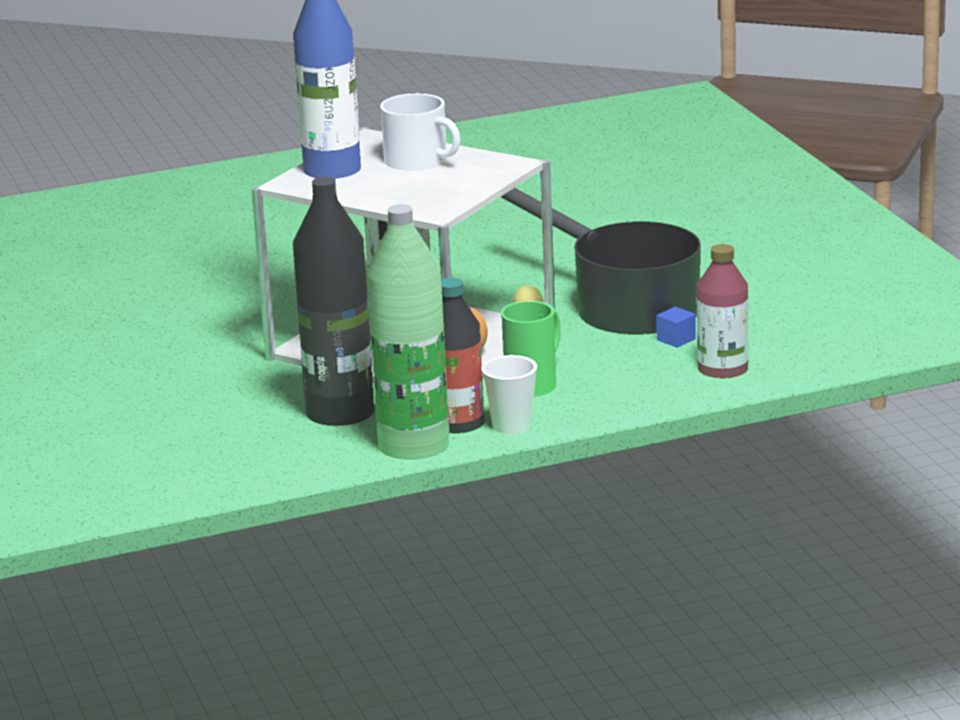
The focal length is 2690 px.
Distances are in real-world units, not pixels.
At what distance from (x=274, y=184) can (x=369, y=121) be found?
9.191ft

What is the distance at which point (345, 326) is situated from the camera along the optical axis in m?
3.31

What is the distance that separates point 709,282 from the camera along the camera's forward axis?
11.158 feet

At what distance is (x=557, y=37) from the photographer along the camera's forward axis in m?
6.54

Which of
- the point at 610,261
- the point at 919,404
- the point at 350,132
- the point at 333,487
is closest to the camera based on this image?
the point at 333,487

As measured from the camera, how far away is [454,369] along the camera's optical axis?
3295 mm

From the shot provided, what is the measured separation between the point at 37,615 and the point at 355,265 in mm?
1213

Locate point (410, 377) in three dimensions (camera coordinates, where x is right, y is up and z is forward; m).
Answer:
(-0.083, -0.021, 3.226)

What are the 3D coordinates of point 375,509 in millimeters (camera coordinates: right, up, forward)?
(-175, -251, 4515)

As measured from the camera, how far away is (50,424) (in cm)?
340.6

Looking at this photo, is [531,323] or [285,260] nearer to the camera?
[531,323]

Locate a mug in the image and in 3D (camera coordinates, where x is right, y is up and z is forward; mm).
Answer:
[416,132], at (-82, 293, 3465)

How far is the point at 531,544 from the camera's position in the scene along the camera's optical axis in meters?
4.38

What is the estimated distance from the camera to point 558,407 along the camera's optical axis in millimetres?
3387

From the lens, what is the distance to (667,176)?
409.4 cm

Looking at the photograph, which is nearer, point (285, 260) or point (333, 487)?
point (333, 487)

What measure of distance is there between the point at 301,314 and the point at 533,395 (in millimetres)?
303

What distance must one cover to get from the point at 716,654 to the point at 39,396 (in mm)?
1155
